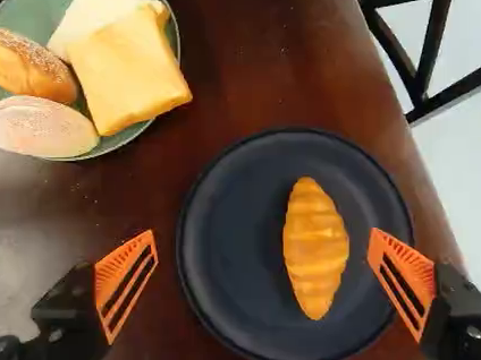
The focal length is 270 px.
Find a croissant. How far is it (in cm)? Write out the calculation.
Pixel: (315, 249)
Edge pixels: (315, 181), (315, 319)
Span in pixels = 319 − 181 = 138 px
Physical span ≈ 14.2 cm
Distance from the camera = focal length × physical span / span in pixels = 270 × 14.2 / 138 = 27.8 cm
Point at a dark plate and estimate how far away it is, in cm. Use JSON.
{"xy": [228, 276], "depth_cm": 30.3}
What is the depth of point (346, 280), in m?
0.300
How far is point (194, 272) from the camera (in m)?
0.298
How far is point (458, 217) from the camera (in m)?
1.024
